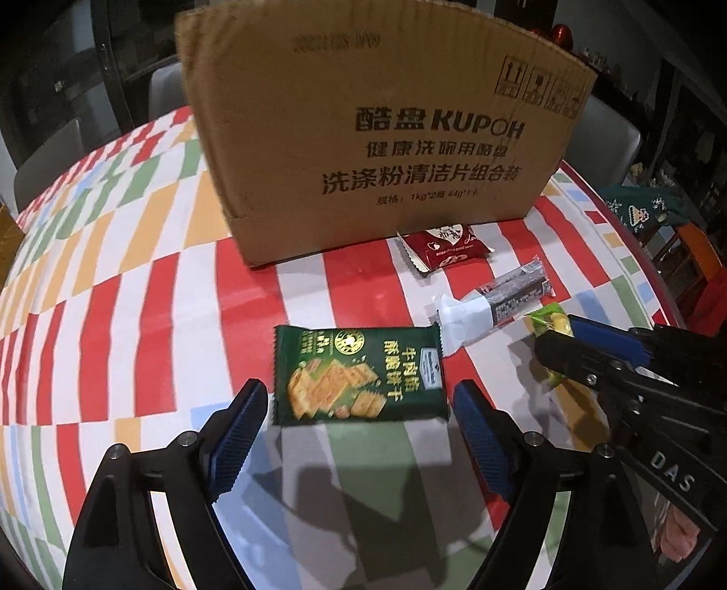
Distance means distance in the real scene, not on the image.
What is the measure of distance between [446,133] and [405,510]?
184mm

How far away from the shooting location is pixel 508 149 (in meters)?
0.131

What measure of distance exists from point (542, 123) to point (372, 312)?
160 mm

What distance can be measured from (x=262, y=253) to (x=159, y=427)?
118 mm

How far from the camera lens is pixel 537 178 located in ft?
0.523

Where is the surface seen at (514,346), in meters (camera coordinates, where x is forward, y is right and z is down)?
(0.149, 0.093, 0.023)

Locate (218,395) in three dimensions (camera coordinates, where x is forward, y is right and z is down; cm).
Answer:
(12.8, -7.4, 4.5)

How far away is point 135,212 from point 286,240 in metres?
0.195

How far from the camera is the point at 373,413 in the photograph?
118 mm

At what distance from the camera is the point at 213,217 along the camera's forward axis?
190 millimetres

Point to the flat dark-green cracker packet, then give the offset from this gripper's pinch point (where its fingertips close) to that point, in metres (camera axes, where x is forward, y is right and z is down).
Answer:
(359,375), offset (-0.004, 0.000, -0.004)

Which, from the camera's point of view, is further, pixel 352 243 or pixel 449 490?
pixel 352 243

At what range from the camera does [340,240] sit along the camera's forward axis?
16.8 cm

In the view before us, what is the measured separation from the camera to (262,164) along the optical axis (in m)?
0.104

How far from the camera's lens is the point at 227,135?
8.6cm

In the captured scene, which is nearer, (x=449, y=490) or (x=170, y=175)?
(x=449, y=490)

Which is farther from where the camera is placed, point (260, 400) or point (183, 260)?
point (183, 260)

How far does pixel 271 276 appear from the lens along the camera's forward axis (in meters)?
0.165
